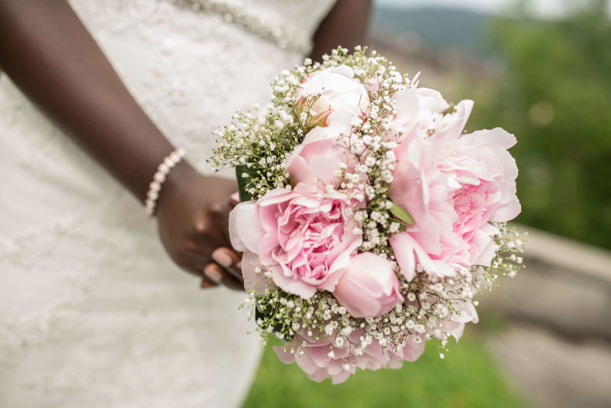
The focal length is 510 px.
**Question:** distance from camera to the pink peony bud @ (368,286), in mm? Leave out the unit.
**Answer:** 328

**Question:** Which one is less deep in the scene, the pink peony @ (452,194) or the point at (144,178)?
**Answer:** pink peony @ (452,194)

**Question:** depth from camera for the bridal bouquet
In mm, please. Leave out the unit.
**Answer:** 354

**Question:** How much distance separates the camera from the point at (468,173), in mm? Leave out the unit.
**Answer:** 355

